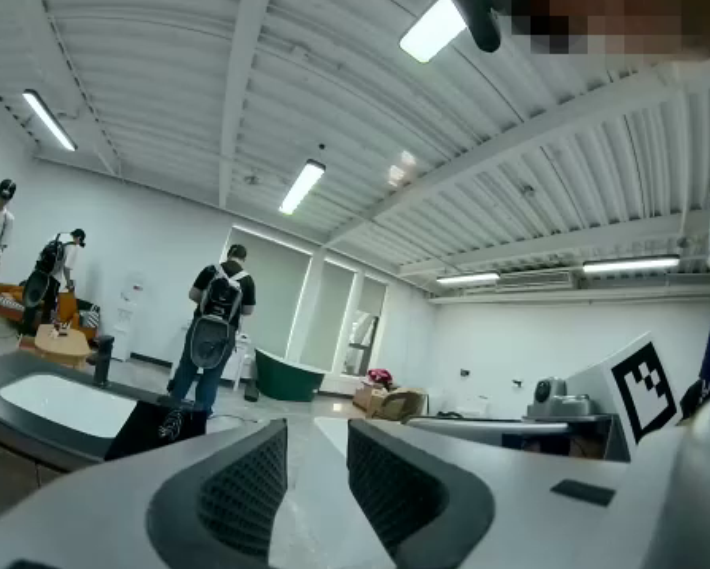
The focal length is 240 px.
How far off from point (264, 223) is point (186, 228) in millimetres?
1305

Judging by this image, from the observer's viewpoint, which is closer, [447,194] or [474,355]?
[447,194]

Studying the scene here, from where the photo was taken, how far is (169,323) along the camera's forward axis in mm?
2986

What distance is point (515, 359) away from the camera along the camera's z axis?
4.045 m

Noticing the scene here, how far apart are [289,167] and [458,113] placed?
1.871m

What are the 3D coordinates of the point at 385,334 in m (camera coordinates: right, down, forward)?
(0.681, 1.097, 5.236)

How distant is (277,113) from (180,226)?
2566mm

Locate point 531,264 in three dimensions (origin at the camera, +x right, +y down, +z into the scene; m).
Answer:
(2.900, -0.364, 3.597)

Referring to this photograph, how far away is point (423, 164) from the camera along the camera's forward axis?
2266 millimetres

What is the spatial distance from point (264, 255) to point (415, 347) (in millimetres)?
4002

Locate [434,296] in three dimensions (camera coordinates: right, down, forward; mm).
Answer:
(1957, 275, 5852)

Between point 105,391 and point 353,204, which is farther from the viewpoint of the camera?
point 353,204

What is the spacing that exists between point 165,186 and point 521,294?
6151mm

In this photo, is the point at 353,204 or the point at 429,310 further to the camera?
the point at 429,310

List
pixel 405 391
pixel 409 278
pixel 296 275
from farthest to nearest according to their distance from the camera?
pixel 409 278, pixel 296 275, pixel 405 391

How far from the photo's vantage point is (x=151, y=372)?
2.438 metres

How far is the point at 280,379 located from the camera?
130.36 inches

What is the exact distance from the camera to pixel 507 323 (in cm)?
440.5

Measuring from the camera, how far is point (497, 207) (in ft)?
8.466

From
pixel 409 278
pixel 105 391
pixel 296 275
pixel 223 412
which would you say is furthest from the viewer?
pixel 409 278

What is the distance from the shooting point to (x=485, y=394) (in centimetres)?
429.2

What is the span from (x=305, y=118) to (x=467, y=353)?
510.6 centimetres

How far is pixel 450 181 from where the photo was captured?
2.186 metres
